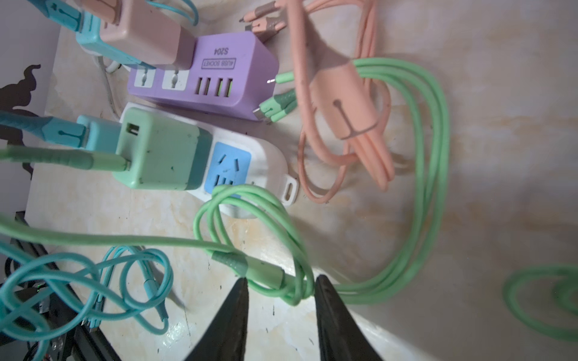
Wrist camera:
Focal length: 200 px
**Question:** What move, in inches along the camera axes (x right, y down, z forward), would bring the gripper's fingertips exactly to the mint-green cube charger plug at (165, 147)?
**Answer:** (-2.6, -2.5, 0.9)

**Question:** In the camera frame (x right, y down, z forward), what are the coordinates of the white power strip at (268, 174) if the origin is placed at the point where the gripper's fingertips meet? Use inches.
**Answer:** (-0.3, -1.9, 1.1)

